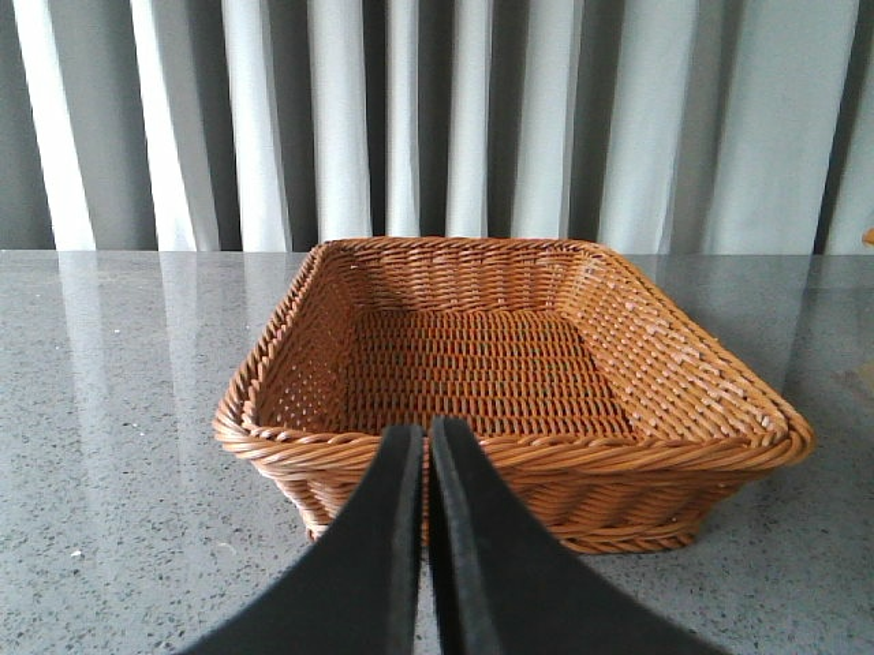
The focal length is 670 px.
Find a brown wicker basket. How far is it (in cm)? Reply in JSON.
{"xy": [605, 405], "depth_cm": 41.7}
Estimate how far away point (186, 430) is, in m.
0.396
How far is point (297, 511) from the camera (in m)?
0.327
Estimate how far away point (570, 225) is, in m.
0.797
